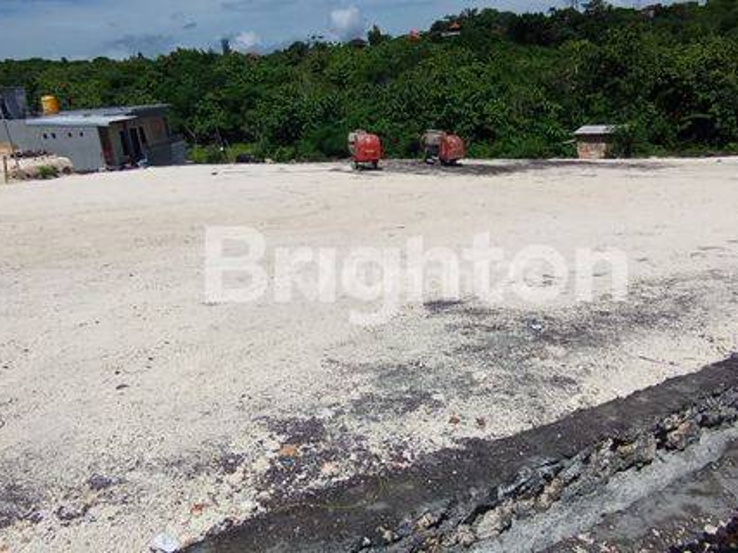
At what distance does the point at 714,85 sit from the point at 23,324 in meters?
24.8

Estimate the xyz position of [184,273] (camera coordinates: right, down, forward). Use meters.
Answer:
(-2.31, -0.03, 8.22)

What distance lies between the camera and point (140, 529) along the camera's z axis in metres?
3.27

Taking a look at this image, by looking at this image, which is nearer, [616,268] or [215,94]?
[616,268]

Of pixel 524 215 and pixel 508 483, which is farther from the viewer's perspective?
pixel 524 215

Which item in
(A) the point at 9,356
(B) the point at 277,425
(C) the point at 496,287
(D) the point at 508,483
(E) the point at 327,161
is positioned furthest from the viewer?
(E) the point at 327,161

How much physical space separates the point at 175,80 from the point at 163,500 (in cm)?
4571

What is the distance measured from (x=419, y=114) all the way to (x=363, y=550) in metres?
24.5

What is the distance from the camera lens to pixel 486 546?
3.26 meters

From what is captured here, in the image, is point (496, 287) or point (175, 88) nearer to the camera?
point (496, 287)

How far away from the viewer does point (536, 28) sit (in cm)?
5672

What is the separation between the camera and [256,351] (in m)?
5.57

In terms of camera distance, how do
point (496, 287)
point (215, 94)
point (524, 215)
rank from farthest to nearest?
1. point (215, 94)
2. point (524, 215)
3. point (496, 287)

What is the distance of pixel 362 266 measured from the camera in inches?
321

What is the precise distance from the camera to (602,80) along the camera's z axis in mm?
27114

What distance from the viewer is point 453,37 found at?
56.6 meters

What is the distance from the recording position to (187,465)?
382 centimetres

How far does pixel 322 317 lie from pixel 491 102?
21293 mm

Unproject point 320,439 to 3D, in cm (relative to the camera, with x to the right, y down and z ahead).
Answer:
(-29, 102, 402)

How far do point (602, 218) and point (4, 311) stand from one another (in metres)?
8.77

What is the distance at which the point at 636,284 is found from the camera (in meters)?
6.96

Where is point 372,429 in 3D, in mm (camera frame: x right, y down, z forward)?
(30, 984, 4111)

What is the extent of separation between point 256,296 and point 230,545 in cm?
439
